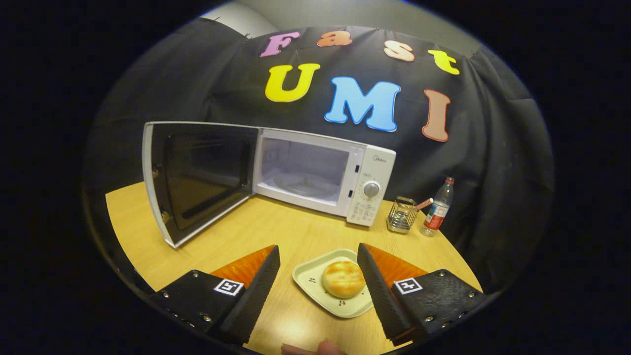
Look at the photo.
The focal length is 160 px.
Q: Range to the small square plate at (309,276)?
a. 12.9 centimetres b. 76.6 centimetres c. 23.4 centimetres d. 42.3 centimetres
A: c
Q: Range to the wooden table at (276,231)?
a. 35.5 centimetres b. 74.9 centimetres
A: a
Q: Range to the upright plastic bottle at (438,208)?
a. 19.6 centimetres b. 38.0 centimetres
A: b
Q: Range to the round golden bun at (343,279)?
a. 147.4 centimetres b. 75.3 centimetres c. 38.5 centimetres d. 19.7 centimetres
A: d
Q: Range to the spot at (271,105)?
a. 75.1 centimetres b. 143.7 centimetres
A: a
